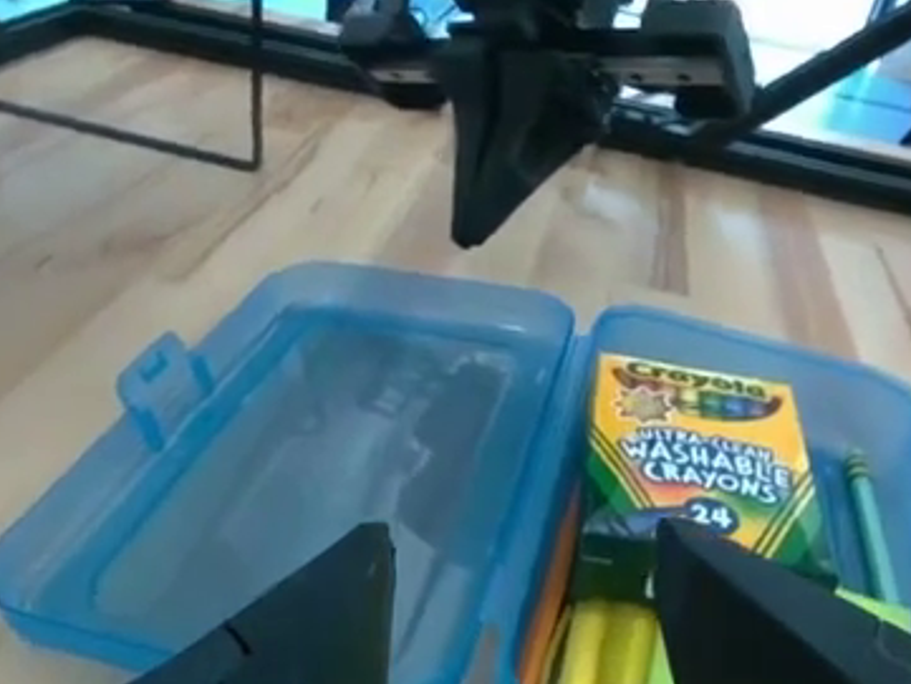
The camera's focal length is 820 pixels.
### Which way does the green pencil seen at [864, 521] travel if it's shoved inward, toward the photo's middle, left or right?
left

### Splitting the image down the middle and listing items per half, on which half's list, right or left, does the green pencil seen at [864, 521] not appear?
left

